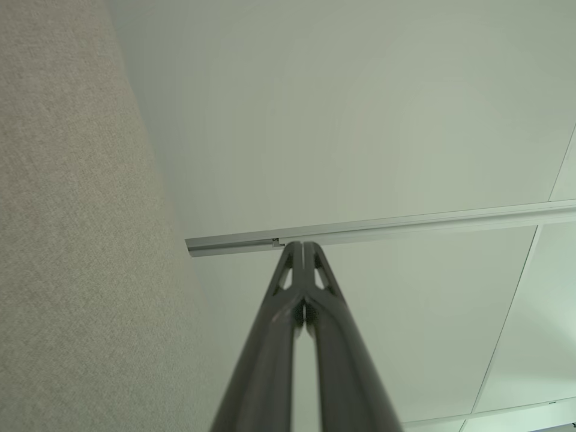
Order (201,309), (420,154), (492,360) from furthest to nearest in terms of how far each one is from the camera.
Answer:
1. (492,360)
2. (420,154)
3. (201,309)

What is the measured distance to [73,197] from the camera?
228 mm

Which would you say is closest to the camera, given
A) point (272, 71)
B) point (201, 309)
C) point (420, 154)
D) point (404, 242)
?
point (201, 309)

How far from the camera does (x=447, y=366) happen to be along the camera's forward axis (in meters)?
1.12

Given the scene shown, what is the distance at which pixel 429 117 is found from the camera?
0.68m

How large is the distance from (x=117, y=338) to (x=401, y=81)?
689 mm

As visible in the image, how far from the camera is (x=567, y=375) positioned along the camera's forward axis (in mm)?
1199

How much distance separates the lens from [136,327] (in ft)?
0.93

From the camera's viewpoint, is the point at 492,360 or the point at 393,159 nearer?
the point at 393,159

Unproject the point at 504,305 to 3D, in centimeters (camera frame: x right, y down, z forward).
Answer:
(79.3, 32.5, 97.7)

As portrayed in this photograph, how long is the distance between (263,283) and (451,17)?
80.4 cm

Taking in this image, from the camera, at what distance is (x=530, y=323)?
3.337 feet

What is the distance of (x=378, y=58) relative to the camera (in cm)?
62.1

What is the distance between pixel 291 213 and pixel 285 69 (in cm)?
34.1

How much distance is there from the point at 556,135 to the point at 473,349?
0.84m

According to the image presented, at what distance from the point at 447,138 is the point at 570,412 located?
1.76 meters

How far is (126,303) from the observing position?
27.3cm

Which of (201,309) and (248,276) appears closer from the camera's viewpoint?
(201,309)

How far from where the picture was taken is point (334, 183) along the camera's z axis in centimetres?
75.1

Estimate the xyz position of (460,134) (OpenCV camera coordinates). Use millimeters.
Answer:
(429, -204, 696)

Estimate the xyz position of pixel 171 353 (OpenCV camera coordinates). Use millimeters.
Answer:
(-136, 163, 345)

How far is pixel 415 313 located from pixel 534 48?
2.686 feet

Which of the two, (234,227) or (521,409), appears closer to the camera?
(234,227)
